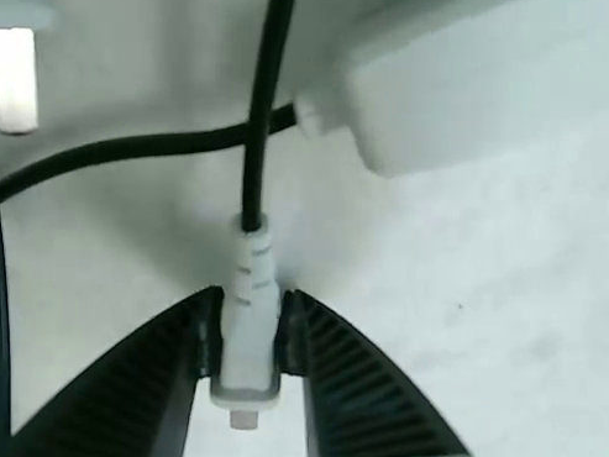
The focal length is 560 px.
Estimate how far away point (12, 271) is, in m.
0.126
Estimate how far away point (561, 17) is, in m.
0.068
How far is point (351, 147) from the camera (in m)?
0.107
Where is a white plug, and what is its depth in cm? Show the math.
Pixel: (246, 388)
Edges: (222, 319), (277, 326)
Apparent size = √((277 − 222)² + (326 − 319)²) = 55 px
True size ≈ 1.1 cm
Distance from the camera = focal length × true size ÷ apparent size = 560 × 1.1 ÷ 55 = 11.2 cm
